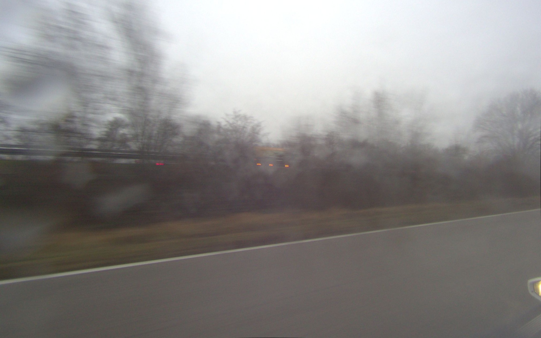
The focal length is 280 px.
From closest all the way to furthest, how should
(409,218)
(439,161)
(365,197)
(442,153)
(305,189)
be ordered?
(409,218)
(305,189)
(365,197)
(439,161)
(442,153)

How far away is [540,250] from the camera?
5.58m

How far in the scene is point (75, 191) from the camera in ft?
26.7

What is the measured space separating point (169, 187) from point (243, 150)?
325cm

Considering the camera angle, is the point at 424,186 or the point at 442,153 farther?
the point at 442,153

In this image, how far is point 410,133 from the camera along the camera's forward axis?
19.2 meters

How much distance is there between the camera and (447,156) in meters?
21.3

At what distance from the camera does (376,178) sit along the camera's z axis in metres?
15.1

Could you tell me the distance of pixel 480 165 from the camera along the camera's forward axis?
71.9 feet

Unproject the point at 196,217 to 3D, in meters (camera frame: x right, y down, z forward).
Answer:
(-2.51, 1.46, 9.16)

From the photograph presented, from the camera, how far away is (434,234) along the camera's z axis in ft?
22.4

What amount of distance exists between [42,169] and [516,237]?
13.0m

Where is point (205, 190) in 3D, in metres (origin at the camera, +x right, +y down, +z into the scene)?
(-2.58, 0.73, 10.72)

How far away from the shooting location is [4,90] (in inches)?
342

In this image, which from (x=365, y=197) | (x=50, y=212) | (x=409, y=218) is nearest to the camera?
(x=50, y=212)

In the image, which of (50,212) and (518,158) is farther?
(518,158)

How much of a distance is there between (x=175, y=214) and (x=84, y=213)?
2532 millimetres

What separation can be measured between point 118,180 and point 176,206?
226 centimetres

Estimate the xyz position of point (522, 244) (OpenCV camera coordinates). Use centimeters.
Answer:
(537, 152, 596)

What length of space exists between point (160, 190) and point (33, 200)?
3.83m

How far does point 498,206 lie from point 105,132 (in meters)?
16.6

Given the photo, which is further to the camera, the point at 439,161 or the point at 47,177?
the point at 439,161

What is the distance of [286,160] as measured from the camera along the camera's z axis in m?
14.7
